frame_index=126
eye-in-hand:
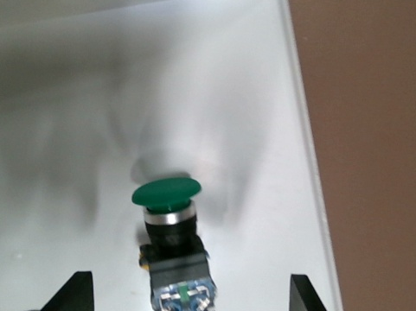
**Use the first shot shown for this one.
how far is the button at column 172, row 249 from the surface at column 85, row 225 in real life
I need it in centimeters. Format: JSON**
{"value_cm": 6.0}

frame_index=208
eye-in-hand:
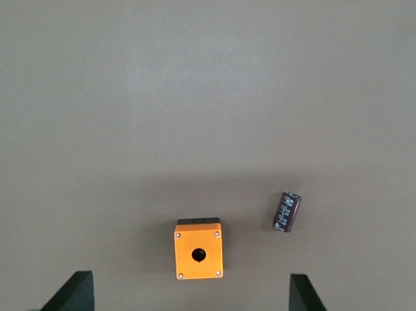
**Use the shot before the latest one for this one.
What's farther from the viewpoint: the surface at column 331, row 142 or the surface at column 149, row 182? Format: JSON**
{"value": "surface at column 331, row 142"}

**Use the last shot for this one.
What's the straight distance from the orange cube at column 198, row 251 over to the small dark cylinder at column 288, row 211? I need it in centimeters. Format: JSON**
{"value_cm": 15.8}

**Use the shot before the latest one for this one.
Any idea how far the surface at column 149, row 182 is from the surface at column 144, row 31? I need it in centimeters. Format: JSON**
{"value_cm": 9.1}

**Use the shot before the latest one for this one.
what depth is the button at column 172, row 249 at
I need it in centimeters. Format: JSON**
{"value_cm": 18.5}

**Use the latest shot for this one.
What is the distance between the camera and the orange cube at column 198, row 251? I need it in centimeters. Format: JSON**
{"value_cm": 51.9}

